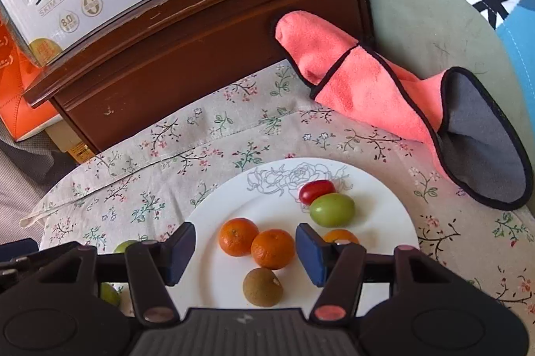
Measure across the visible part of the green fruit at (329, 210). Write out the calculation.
Actual size ≈ 3.7 cm
Opposite edges: (309, 210), (355, 210)
Apparent size = 355 − 309 = 46 px
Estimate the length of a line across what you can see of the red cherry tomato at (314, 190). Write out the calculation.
Actual size ≈ 3.2 cm
Opposite edges: (299, 199), (331, 182)
Apparent size = √((331 − 299)² + (199 − 182)²) = 36 px
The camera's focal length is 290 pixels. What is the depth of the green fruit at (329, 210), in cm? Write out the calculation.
Distance = focal length × actual size / apparent size = 290 × 3.7 / 46 = 23.3 cm
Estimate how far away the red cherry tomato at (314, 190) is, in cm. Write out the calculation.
Distance = focal length × actual size / apparent size = 290 × 3.2 / 36 = 25.8 cm
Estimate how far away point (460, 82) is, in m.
0.22
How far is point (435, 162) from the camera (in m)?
0.23
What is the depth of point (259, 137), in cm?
35.2
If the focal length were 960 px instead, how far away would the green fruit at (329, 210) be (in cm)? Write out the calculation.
Distance = focal length × actual size / apparent size = 960 × 3.7 / 46 = 77.2 cm
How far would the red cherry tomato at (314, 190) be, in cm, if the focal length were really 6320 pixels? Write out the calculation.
Distance = focal length × actual size / apparent size = 6320 × 3.2 / 36 = 561.8 cm
